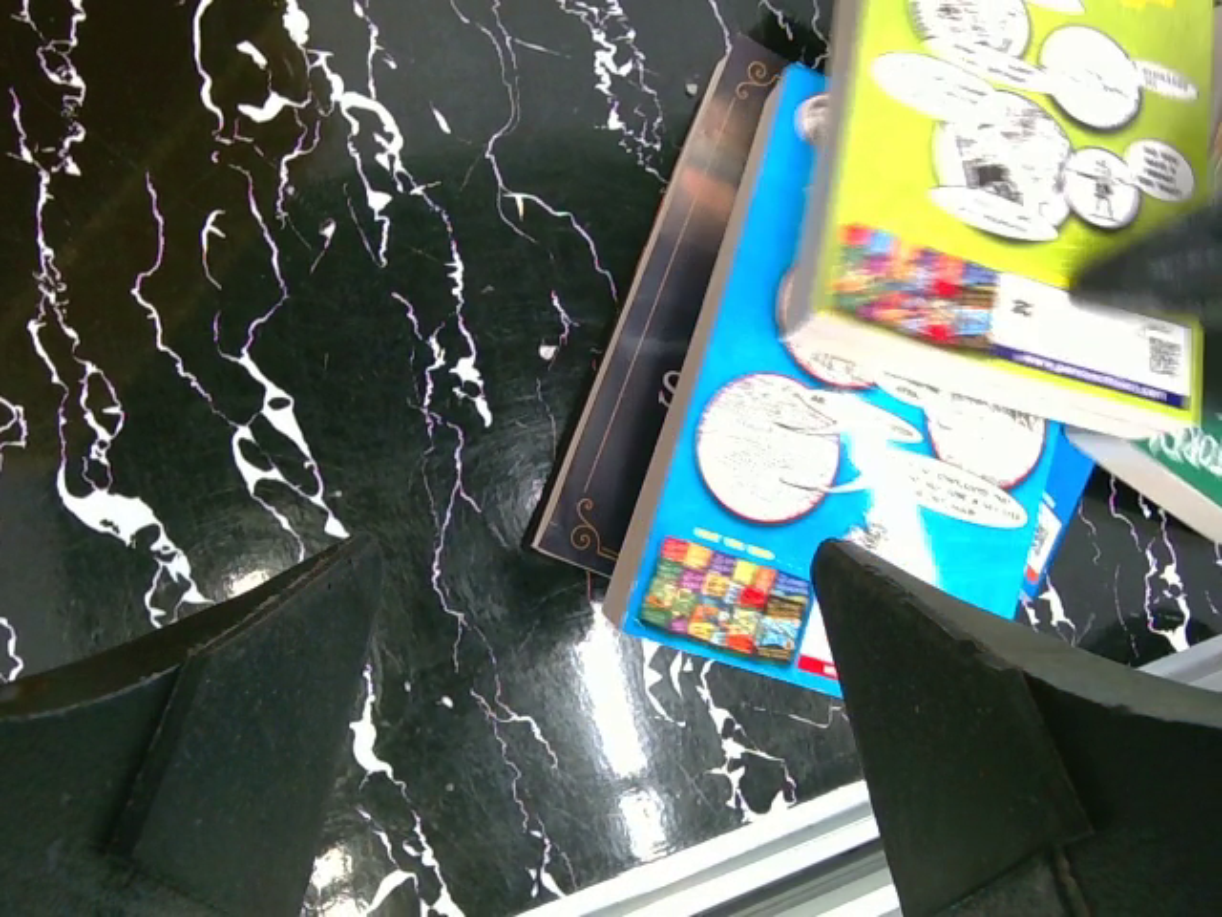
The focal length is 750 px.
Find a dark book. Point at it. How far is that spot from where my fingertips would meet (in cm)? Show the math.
Where the fingertips would meet: at (604, 562), depth ≈ 14.9 cm
Dark book: at (587, 511), depth ≈ 25.4 cm
Ahead = object depth − fingertip depth = 25.4 − 14.9 = 10.5 cm
Right of the fingertips ≈ -0.7 cm
Down from the fingertips ≈ -0.4 cm
Total distance = √(ahead² + right² + down²) = √(10.5² + (-0.7)² + (-0.4)²) = 10.5 cm
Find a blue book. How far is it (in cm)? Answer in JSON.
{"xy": [791, 447], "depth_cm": 23.3}
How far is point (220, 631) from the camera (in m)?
0.095
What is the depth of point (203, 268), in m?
0.257
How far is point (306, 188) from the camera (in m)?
0.267
